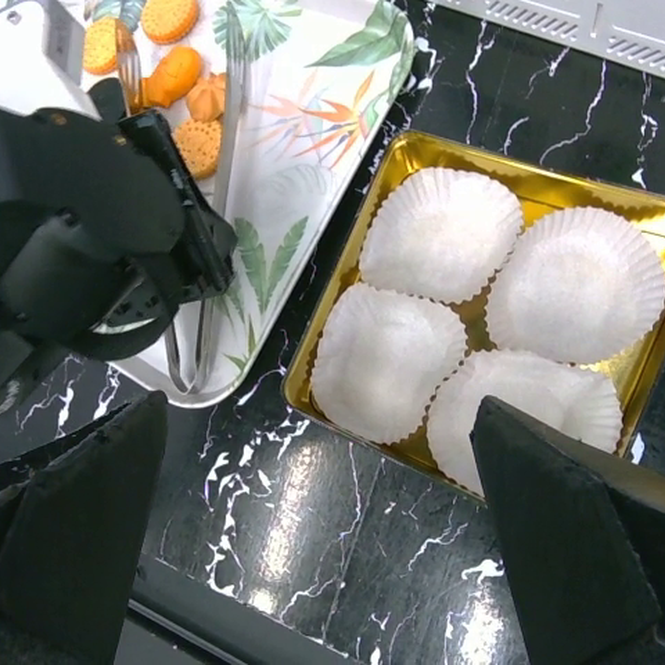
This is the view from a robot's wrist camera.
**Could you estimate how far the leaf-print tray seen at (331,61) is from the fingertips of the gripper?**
Approx. 31.6 centimetres.

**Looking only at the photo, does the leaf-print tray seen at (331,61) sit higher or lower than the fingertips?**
Higher.

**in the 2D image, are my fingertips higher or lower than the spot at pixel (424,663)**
Higher.

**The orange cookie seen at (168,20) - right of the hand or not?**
No.

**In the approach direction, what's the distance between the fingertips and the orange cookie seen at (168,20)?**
Approx. 37.8 centimetres.

